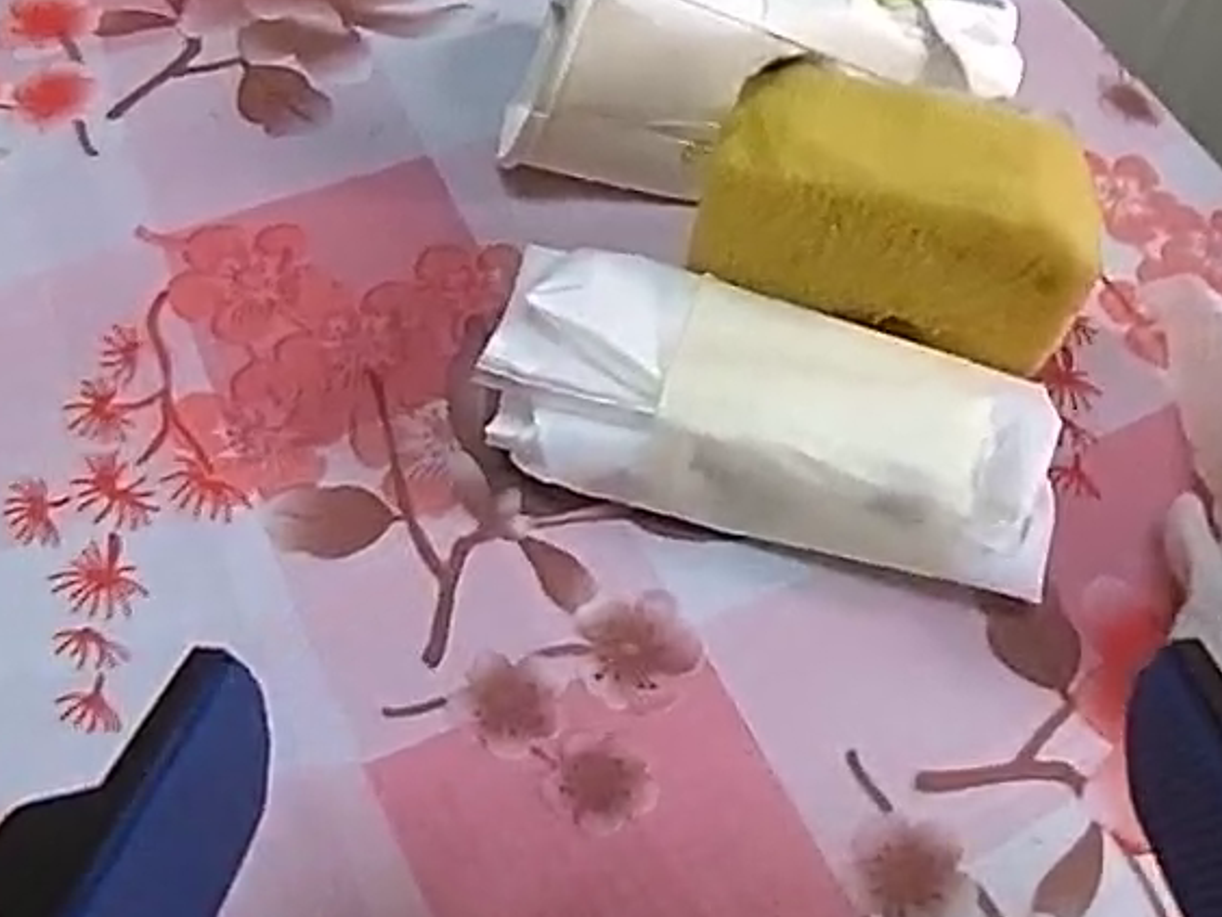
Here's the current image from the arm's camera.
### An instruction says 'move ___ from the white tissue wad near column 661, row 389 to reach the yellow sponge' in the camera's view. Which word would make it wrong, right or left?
left

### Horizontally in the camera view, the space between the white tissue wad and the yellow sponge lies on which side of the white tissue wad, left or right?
right

